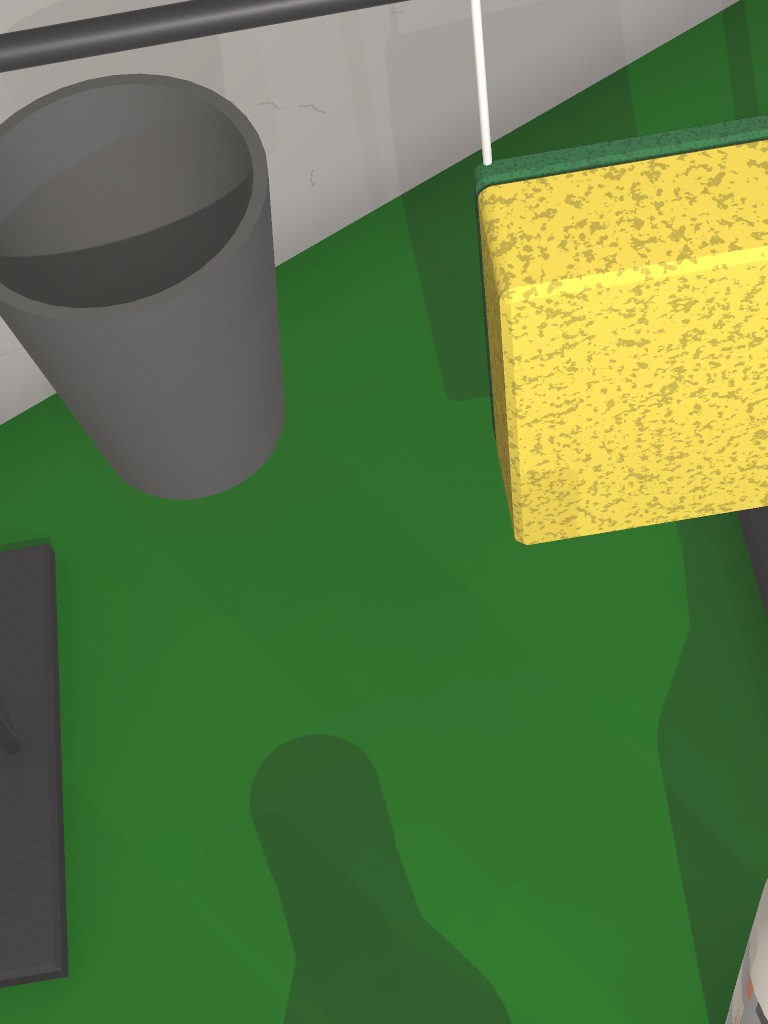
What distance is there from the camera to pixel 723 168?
34.8 cm

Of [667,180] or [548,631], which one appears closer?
[667,180]

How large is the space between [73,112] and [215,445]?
79 millimetres

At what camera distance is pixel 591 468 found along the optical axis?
0.397 metres

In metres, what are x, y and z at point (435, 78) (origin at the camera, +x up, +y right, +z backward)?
(0.172, 0.020, -0.656)

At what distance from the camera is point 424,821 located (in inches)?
21.83

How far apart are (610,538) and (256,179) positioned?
0.299 m

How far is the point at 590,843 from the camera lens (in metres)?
0.545

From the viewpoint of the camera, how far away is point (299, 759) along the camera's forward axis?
571 millimetres

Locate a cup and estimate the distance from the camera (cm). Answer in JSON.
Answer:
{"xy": [131, 232], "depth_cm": 38.4}

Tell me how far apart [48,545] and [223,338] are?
0.953 feet

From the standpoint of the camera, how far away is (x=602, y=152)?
0.354 metres

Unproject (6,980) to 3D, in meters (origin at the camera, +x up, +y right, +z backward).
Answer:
(-0.151, -0.121, -0.533)

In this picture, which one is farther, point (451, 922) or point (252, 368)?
point (451, 922)

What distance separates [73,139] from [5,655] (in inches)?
10.79

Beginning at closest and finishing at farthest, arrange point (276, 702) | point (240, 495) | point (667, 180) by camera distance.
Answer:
point (667, 180)
point (276, 702)
point (240, 495)

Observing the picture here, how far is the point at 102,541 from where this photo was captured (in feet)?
2.049

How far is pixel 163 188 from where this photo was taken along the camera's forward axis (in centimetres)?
37.4
